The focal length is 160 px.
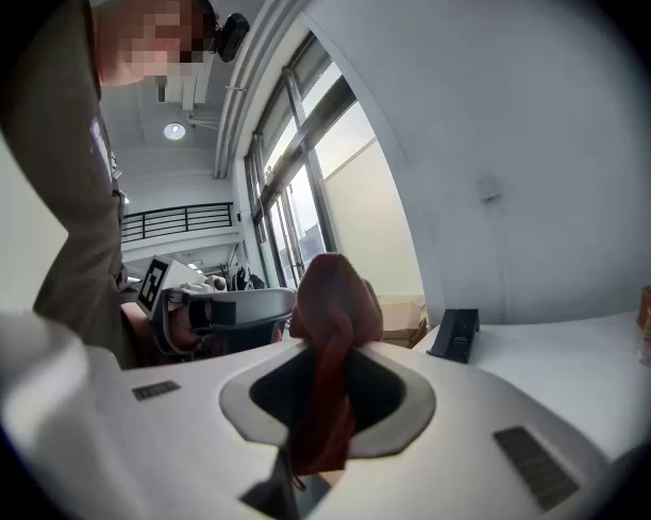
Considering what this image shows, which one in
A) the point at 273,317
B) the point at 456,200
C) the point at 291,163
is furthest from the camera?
the point at 291,163

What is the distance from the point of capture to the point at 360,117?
1.08 metres

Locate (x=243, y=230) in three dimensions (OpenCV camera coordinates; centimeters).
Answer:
(-178.1, -64.1, 320.7)

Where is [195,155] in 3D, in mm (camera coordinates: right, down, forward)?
(-3441, -2741, 3070)

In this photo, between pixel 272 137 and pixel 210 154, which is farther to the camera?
pixel 210 154

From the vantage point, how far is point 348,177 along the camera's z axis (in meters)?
1.31

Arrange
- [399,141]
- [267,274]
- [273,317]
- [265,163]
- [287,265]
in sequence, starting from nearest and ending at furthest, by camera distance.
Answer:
[273,317] → [399,141] → [287,265] → [265,163] → [267,274]

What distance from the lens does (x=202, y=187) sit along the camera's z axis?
3360 millimetres

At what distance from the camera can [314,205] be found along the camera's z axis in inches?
62.49

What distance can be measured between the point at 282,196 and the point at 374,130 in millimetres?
1724

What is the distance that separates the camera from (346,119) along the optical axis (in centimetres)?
118.8

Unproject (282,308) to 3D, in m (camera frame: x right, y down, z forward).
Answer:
(-0.038, 0.044, 0.137)

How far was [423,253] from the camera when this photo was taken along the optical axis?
2.132 feet

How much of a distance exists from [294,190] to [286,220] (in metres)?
0.42

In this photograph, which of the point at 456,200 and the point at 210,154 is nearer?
the point at 456,200

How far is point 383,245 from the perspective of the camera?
1193 mm

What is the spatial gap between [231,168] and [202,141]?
1.07 meters

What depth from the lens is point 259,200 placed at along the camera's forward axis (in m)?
2.78

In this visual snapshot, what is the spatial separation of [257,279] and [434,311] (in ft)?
9.62

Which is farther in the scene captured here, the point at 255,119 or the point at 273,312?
the point at 255,119

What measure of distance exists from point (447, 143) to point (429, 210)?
29.7cm

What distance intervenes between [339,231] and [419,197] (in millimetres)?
939

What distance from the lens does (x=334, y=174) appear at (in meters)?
1.42
